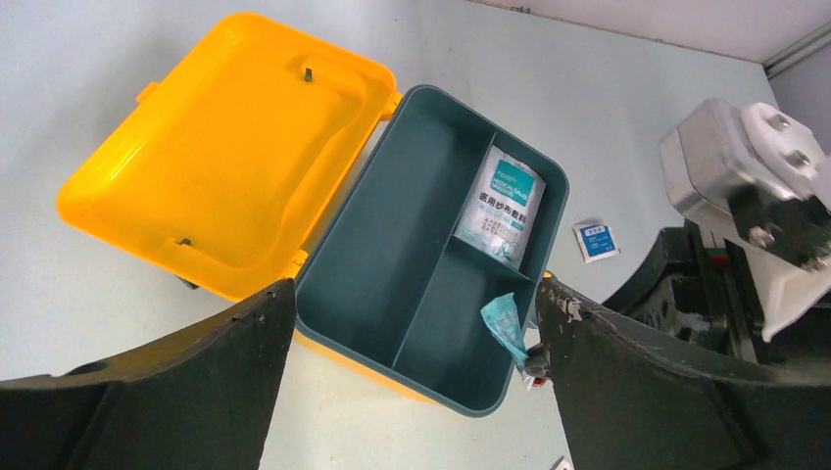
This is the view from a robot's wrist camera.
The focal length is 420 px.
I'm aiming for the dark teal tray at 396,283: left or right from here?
Left.

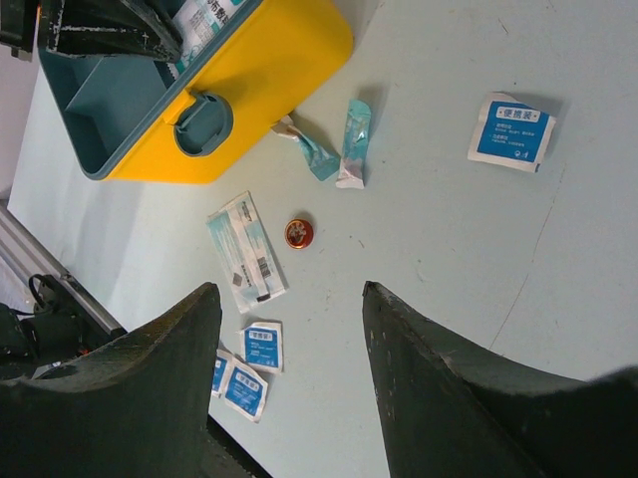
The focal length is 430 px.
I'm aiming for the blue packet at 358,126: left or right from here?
Right.

